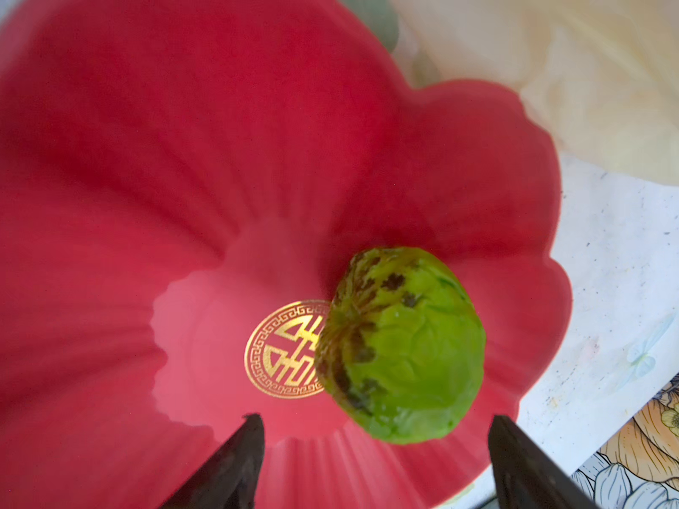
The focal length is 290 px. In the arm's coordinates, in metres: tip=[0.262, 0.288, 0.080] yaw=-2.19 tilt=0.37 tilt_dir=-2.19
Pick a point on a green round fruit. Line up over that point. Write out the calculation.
Green round fruit: at (403, 348)
Where the gripper would land: (374, 433)
Offset right in the picture ≈ 0.012 m
Offset up in the picture ≈ 0.025 m
Picture right, in the arm's axes = (cos(yaw), sin(yaw)) = (cos(-2.19), sin(-2.19)) = (-0.580, -0.814)
Picture up, in the arm's axes = (-sin(yaw), cos(yaw)) = (0.814, -0.580)
Move = offset right × picture right + offset up × picture up = 0.012 × (-0.580, -0.814) + 0.025 × (0.814, -0.580) = (0.013, -0.024) m
Goal = tip + move = (0.262, 0.288) + (0.013, -0.024) = (0.275, 0.264) m
Distance to move = √(0.013² + (-0.024)²) = 0.027 m
Already lined up (within 0.02 m)? 0.027 ≥ 0.02, so no
